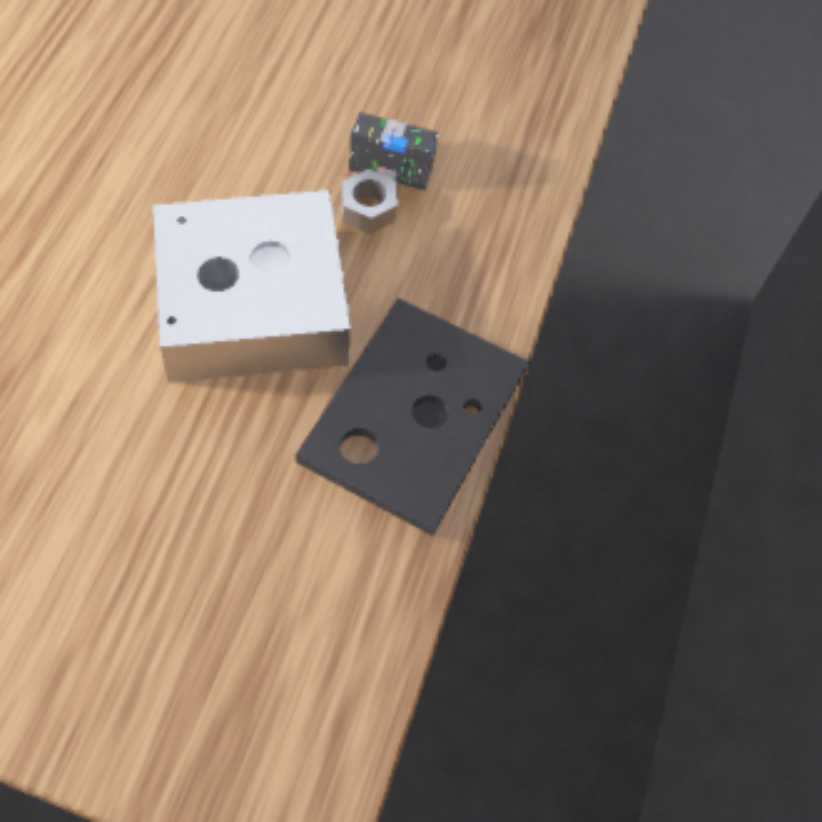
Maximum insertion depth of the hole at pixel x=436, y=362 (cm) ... 0.7
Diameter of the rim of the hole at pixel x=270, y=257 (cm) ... 2.6
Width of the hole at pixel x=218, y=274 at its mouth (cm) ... 2.8
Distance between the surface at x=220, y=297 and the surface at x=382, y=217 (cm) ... 14.7
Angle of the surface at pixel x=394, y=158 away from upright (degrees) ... 1
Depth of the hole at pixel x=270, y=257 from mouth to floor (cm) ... 0.6
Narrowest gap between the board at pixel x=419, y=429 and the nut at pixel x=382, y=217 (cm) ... 6.4
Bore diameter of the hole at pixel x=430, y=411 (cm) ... 2.4
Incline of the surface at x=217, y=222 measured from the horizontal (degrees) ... 0
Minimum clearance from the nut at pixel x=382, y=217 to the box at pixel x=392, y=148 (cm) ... 1.0
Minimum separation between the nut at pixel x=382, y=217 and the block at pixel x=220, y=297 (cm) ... 1.3
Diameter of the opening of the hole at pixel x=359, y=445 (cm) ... 2.5
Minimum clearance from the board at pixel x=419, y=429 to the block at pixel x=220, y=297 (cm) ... 0.6
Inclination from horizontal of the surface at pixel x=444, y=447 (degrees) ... 0
